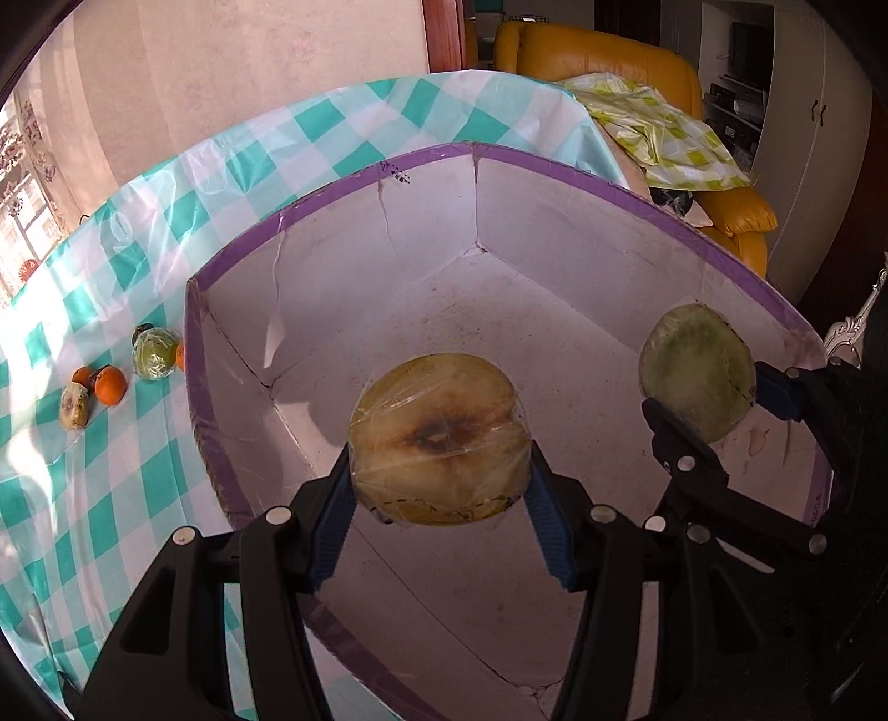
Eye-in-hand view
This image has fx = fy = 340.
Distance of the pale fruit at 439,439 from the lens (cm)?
10.4
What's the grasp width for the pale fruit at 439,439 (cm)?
5.8
